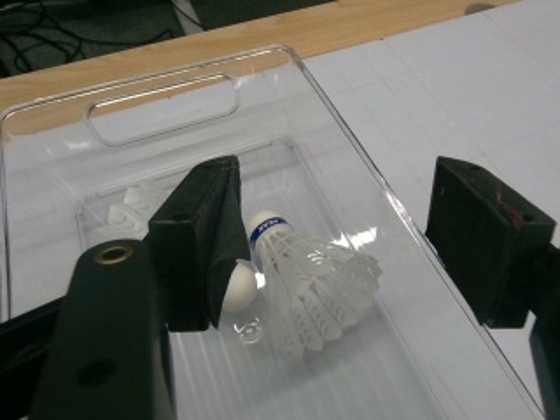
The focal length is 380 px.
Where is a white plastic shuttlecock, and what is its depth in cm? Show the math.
Position in the image: (321, 275)
Edges: (274, 340), (319, 241)
Span in pixels = √((319 - 274)² + (340 - 241)²) = 109 px
Actual span ≈ 5.9 cm
Distance from the camera = focal length × actual span / span in pixels = 380 × 5.9 / 109 = 20.6 cm
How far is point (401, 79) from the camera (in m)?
0.329
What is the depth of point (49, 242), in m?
0.230
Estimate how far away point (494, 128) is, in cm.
30.5
